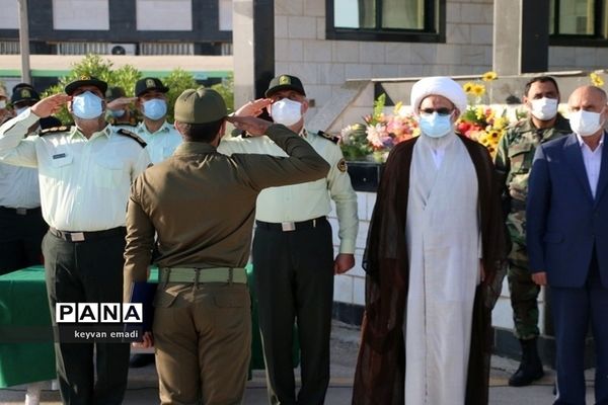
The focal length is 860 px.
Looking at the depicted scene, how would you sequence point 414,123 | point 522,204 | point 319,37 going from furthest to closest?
point 319,37 → point 414,123 → point 522,204

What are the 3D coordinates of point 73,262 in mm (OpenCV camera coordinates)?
(-1180, 309, 4383)

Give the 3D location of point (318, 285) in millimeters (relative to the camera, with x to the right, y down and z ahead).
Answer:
(78, 436, 4520)

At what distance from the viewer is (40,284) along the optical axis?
4.83 meters

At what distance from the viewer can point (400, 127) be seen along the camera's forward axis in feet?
21.0

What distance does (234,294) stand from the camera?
3455 millimetres

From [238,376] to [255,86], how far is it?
5114 mm

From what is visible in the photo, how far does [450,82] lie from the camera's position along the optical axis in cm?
429

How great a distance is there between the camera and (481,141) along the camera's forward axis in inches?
234

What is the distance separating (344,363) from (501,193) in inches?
74.5

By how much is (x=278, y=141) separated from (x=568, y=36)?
31.2ft

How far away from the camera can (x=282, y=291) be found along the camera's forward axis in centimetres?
450

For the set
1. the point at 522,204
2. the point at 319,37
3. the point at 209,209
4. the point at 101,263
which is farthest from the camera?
the point at 319,37

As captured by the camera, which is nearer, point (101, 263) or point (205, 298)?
point (205, 298)

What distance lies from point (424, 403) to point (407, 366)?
204mm

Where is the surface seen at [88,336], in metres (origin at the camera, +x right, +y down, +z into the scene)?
(-0.94, 0.59, 3.74)

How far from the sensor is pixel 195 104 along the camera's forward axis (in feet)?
11.3

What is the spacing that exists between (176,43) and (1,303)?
32953mm

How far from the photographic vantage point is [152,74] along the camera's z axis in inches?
1148

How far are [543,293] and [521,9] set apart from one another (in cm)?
359

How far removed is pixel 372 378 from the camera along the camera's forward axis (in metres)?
4.34
